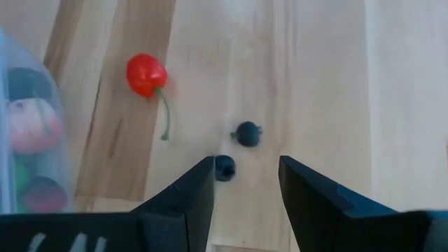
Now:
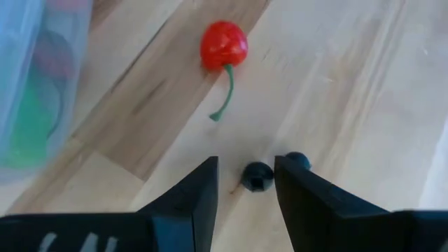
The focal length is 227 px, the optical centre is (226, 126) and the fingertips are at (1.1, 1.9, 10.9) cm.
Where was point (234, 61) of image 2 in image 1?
[160, 85]
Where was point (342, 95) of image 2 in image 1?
[266, 57]
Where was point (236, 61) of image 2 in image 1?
[160, 84]
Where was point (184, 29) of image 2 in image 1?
[117, 73]
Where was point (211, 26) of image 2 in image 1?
[128, 64]
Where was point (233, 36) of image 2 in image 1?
[148, 65]
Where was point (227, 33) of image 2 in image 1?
[143, 65]
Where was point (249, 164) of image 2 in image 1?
[216, 158]
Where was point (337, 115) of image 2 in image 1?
[269, 75]
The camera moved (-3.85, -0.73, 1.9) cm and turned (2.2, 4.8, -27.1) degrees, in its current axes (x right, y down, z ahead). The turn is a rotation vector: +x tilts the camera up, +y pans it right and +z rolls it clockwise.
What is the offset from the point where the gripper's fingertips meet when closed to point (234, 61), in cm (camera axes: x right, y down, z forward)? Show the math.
In image 1: (160, 85)
Lens distortion: small
Without the rotation = (160, 85) rotated by (-2.2, -4.8, 27.1) degrees = (165, 62)
Shift in x = 165 - 234 = -69 px
Pixels from centre = 165 - 226 = -61 px
Depth = (focal length * move right - pixels from centre * move ahead) / shift = (227 * (-3.85) - (-61) * 1.9) / (-69) = (-873.95 - (-115.9)) / (-69) = -758.05 / (-69) = 11.0 cm
Right of the camera = (x - centre x) * depth / focal length = (234 - 226) * 11.0 / 227 = 0.4 cm
Down from the camera = (y - centre y) * depth / focal length = (61 - 126) * 11.0 / 227 = -3.1 cm
Offset = (right, down, depth) - fingertips = (0.4, -3.1, 11.0) - (1.1, 1.9, 10.9) = (-0.7, -5.0, 0.1) cm
Is that point where the fingertips would close? no
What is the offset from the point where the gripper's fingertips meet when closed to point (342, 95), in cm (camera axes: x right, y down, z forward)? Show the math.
In image 1: (266, 57)
Lens distortion: small
Without the rotation = (266, 57) rotated by (-2.2, -4.8, 27.1) degrees = (271, 88)
Shift in x = 271 - 342 = -71 px
Pixels from centre = 271 - 226 = 45 px
Depth = (focal length * move right - pixels from centre * move ahead) / shift = (227 * (-3.85) - 45 * 1.9) / (-71) = (-873.95 - 85.5) / (-71) = -959.45 / (-71) = 13.5 cm
Right of the camera = (x - centre x) * depth / focal length = (342 - 226) * 13.5 / 227 = 6.9 cm
Down from the camera = (y - centre y) * depth / focal length = (95 - 126) * 13.5 / 227 = -1.8 cm
Offset = (right, down, depth) - fingertips = (6.9, -1.8, 13.5) - (1.1, 1.9, 10.9) = (5.8, -3.7, 2.6) cm
Is that point where the fingertips would close? no
